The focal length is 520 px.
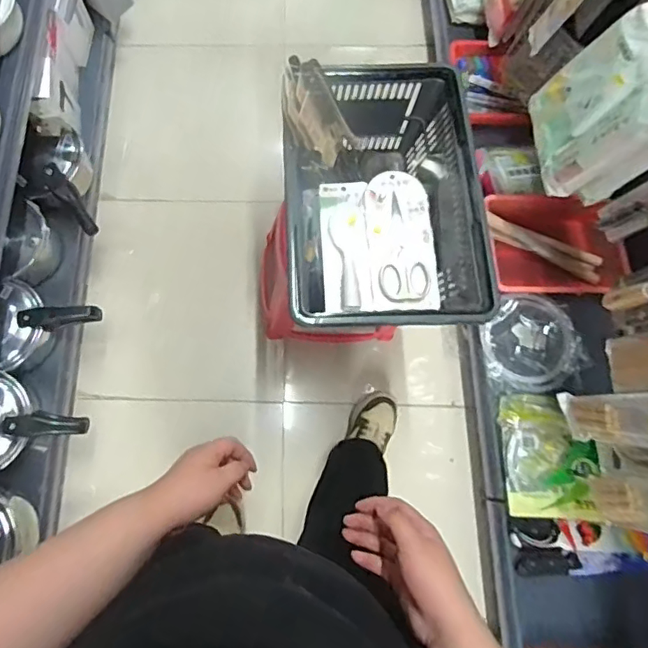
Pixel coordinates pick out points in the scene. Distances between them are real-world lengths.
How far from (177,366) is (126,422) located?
11.71 inches

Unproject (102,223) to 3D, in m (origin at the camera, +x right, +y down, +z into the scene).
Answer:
(-0.672, -0.308, 1.459)

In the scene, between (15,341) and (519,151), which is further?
(519,151)

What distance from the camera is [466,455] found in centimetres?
146.5

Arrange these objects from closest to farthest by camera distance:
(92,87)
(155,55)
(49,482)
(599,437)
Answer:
1. (599,437)
2. (49,482)
3. (92,87)
4. (155,55)

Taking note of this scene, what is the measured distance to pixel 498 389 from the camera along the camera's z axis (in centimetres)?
135.6

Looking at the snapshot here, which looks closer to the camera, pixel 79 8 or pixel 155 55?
pixel 79 8

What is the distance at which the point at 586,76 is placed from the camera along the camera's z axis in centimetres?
93.7

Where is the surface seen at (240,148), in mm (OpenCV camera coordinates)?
(-272, -573, 1576)

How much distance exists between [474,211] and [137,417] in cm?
99.8

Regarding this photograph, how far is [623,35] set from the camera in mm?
850

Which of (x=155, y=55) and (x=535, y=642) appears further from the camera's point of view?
(x=155, y=55)

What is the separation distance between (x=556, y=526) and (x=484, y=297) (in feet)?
2.24

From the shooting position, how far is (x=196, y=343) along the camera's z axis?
1.66 m

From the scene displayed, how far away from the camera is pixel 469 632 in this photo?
1.669ft

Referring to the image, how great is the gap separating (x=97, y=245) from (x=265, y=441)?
0.75 meters

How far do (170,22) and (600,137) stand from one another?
6.630 ft

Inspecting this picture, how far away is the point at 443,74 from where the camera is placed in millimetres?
889

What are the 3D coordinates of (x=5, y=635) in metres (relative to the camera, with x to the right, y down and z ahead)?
(-0.244, 0.231, 0.408)

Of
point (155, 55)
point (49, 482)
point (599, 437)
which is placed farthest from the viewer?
point (155, 55)

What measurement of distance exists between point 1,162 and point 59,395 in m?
0.57

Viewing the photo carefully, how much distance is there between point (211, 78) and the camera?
5.040 feet

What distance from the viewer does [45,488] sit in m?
1.18
